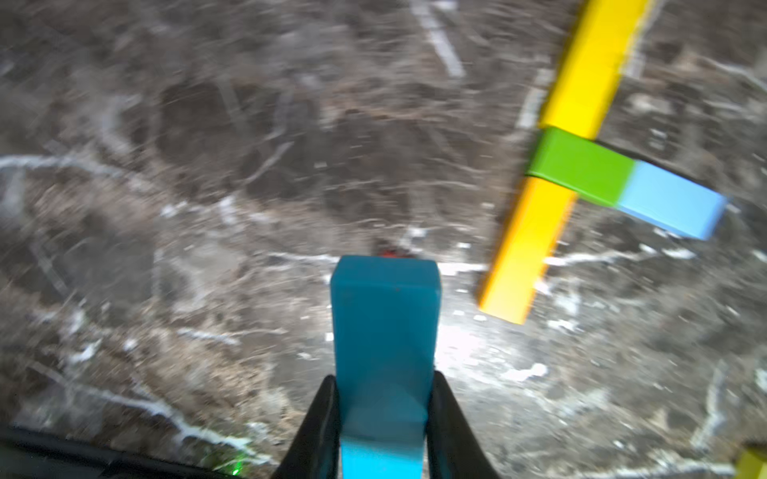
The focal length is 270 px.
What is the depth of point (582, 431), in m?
0.212
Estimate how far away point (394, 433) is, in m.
0.082
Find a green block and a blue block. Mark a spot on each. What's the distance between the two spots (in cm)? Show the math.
Green block: at (571, 162), depth: about 17.0 cm
Blue block: at (661, 198), depth: about 17.2 cm
Gap in the image plane: about 6.4 cm
Depth gap = 17.2 - 17.0 = 0.2 cm
Total distance = sqrt(gap in the image plane^2 + depth gap^2) = sqrt(6.4^2 + 0.2^2) = 6.4 cm
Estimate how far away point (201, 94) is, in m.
0.183
